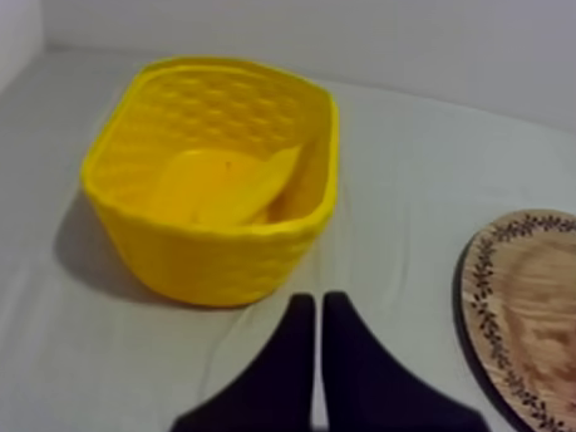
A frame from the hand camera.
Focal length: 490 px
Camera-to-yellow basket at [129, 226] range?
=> 326 mm.
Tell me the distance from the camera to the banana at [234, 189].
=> 500 mm.
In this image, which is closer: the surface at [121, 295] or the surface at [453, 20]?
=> The surface at [121, 295].
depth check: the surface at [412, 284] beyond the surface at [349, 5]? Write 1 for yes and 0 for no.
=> 0
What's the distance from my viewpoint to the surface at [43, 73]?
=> 636 mm.
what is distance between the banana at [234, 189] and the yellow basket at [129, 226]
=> 186 mm.
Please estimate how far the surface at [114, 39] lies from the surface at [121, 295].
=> 454 mm.
